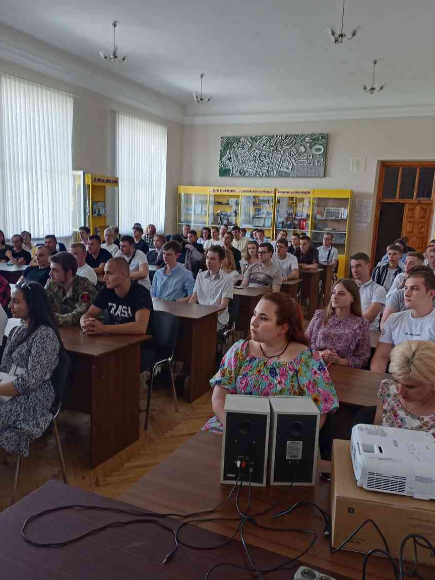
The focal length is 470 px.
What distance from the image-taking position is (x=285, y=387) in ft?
6.32

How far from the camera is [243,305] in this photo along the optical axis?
18.6ft

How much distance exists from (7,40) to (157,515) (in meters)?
8.01

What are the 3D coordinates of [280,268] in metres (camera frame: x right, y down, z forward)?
(0.89, -0.30, 6.68)

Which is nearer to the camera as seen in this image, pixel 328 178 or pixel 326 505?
pixel 326 505

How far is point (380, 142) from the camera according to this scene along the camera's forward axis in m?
10.8

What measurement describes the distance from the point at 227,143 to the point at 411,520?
1202 cm

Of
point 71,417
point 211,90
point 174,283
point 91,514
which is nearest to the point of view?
point 91,514

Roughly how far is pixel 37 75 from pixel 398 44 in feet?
18.9

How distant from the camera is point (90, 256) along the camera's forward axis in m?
6.74

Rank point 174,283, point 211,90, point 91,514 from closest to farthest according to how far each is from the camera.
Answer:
point 91,514 < point 174,283 < point 211,90

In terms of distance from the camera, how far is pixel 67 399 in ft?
10.5

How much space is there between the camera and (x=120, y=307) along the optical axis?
3.55 meters

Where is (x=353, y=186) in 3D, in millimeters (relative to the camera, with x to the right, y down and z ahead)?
(3172, -2399, 11106)

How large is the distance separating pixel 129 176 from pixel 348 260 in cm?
538

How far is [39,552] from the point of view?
1.11 meters

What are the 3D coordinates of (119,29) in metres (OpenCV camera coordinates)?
(-1.46, -3.86, 7.14)

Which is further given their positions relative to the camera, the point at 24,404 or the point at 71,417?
the point at 71,417

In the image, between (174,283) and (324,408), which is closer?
(324,408)

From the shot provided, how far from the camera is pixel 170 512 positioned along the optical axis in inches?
51.1

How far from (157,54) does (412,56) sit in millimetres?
4199

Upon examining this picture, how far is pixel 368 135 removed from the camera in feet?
35.8

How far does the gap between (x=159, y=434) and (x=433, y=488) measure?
266cm
